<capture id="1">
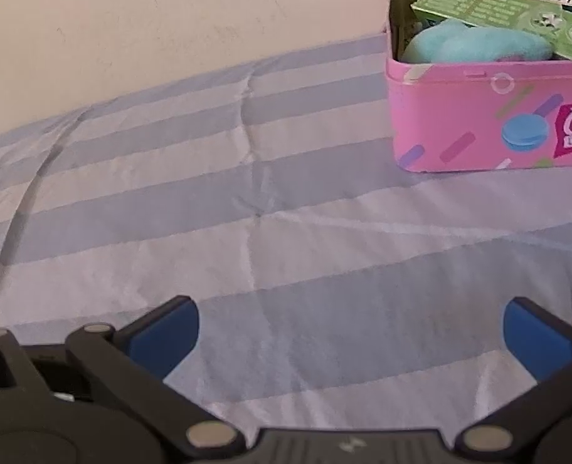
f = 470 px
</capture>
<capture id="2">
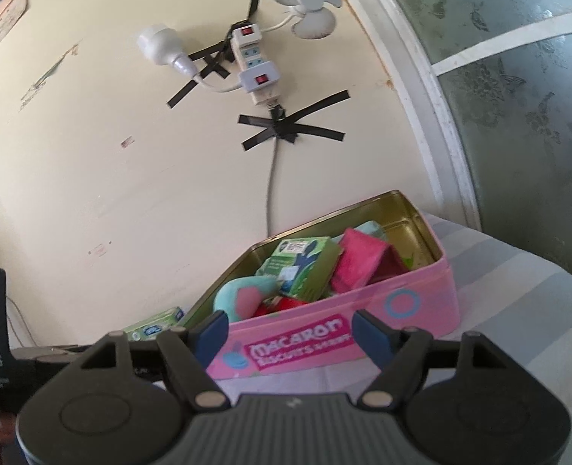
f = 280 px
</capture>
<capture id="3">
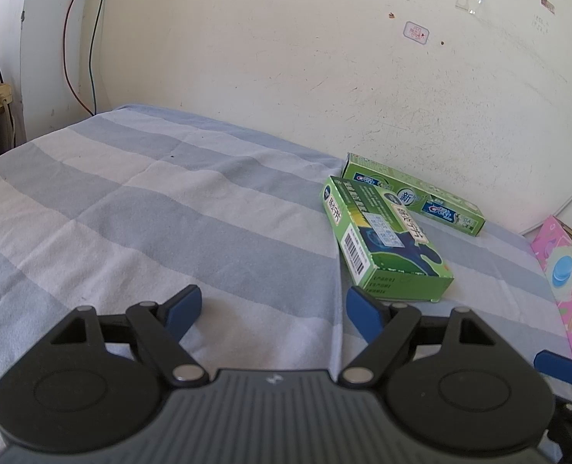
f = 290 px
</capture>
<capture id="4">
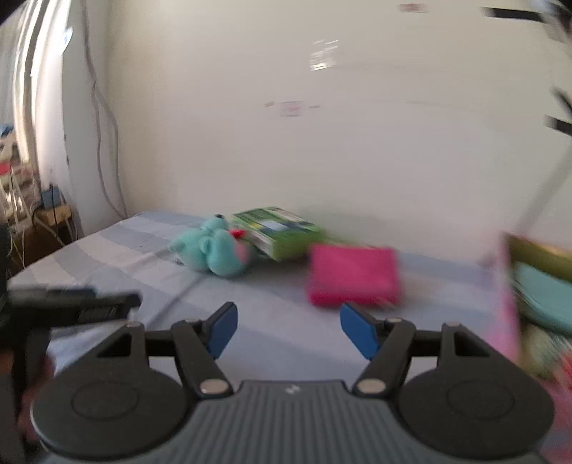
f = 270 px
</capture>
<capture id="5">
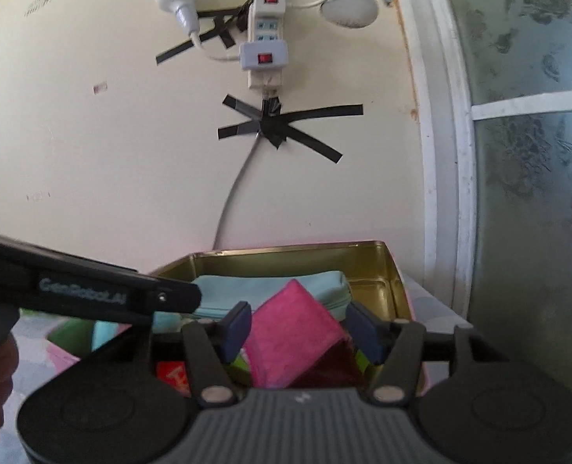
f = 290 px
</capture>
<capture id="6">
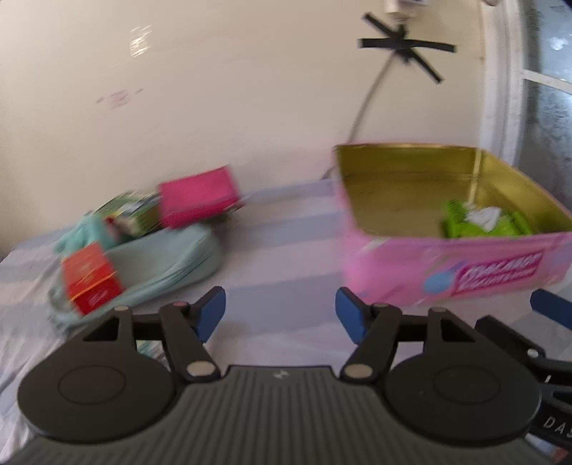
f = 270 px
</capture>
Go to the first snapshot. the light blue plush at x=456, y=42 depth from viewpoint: 27.2 cm
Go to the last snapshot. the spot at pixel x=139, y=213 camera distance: 31.4 cm
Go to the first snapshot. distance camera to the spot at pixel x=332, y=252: 25.0 cm
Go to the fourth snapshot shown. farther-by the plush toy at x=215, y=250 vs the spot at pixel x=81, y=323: 16.3 cm
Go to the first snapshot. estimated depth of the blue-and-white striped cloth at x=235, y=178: 32.8 cm
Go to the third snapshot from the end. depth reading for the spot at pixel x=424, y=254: 38.5 cm
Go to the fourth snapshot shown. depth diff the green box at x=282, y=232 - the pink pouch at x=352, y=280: 5.1 cm
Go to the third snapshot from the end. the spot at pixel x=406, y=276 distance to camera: 33.0 cm
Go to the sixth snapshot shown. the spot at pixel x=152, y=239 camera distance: 29.7 cm
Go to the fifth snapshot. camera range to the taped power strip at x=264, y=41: 35.1 cm
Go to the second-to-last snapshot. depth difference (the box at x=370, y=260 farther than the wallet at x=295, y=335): 19.5 cm
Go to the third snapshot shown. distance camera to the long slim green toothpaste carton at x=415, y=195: 31.6 cm
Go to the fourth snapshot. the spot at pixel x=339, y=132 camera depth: 36.8 cm
